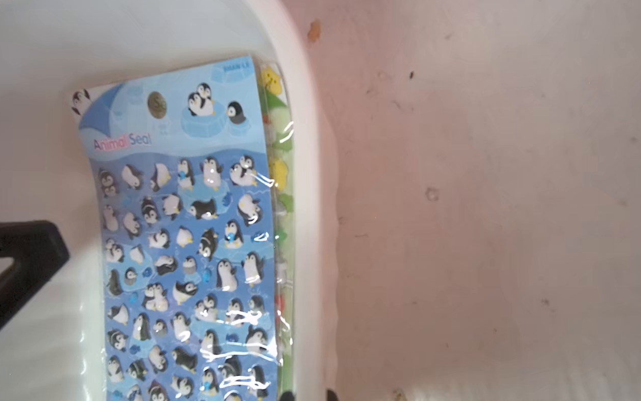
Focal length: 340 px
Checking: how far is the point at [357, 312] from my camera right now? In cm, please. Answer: 13.3
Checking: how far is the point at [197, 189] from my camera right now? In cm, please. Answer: 14.3
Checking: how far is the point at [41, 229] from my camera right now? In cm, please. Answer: 12.1
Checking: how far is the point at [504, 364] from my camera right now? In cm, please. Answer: 11.3
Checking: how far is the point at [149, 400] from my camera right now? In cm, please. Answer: 15.3
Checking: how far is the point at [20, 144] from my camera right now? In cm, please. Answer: 14.3
